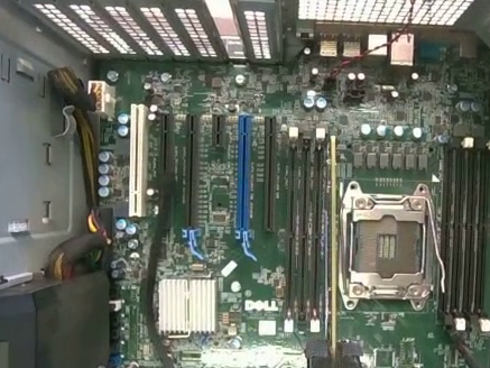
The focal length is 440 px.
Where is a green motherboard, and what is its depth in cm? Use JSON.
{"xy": [245, 286], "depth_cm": 35.8}
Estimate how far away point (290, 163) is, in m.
0.35
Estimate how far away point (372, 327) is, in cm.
36.2
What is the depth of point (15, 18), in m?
0.25
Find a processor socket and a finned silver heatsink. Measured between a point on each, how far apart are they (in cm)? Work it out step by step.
Processor socket: at (386, 236), depth ≈ 35.7 cm
Finned silver heatsink: at (187, 301), depth ≈ 35.1 cm
Difference across the image ≈ 16.7 cm
Depth difference = 35.7 − 35.1 = 0.6 cm
Straight-line distance = √(difference across the image² + depth difference²) = √(16.7² + 0.6²) = 16.7 cm
